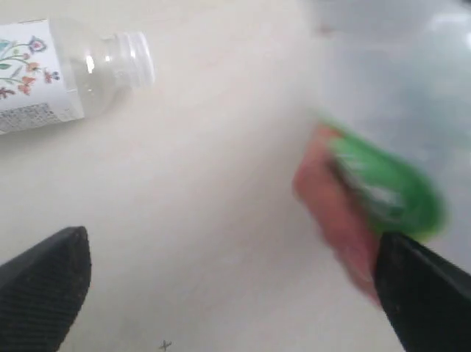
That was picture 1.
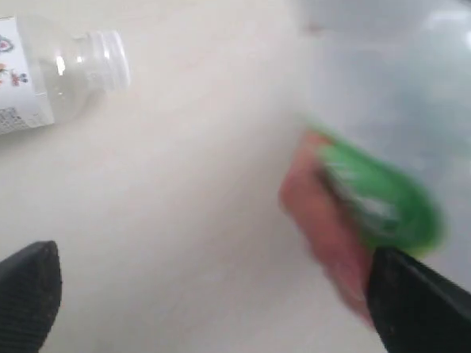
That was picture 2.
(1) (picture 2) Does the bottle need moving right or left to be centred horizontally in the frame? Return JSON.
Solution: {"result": "right"}
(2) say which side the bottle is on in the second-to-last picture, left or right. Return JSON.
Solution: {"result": "left"}
